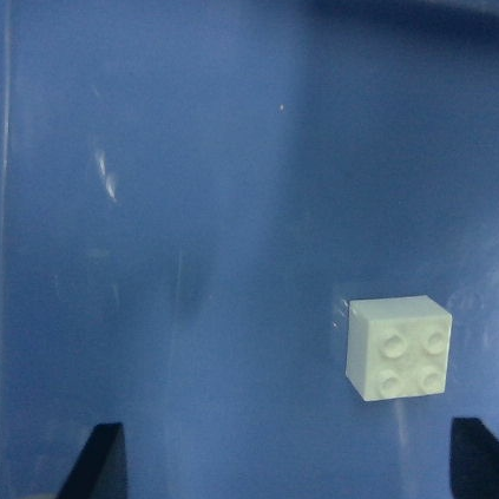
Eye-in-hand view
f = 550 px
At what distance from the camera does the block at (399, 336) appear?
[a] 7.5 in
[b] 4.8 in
a
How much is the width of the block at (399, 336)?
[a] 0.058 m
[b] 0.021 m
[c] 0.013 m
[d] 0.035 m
d
